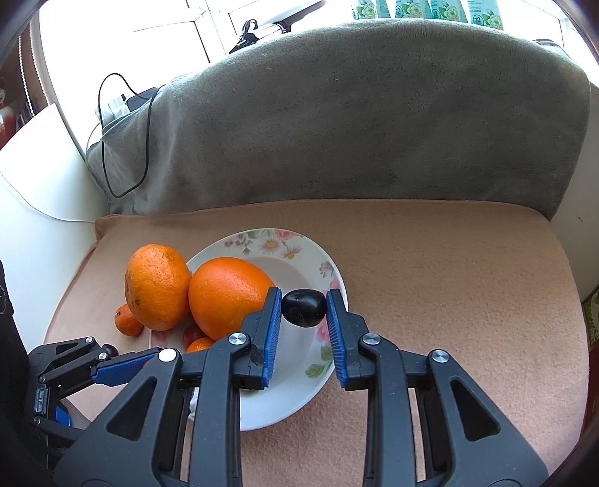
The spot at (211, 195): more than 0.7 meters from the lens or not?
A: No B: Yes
A
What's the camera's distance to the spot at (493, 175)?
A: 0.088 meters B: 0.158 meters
B
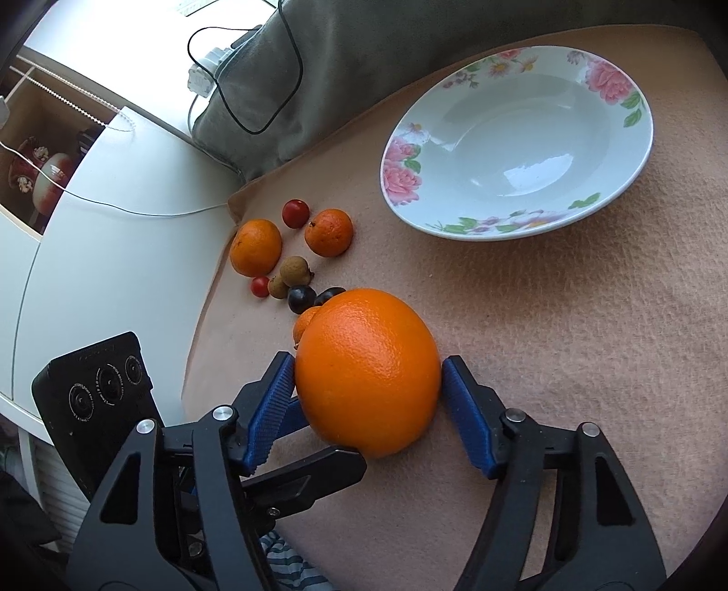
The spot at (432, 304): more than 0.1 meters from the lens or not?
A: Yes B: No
A
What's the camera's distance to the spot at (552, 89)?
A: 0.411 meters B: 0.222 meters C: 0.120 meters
C
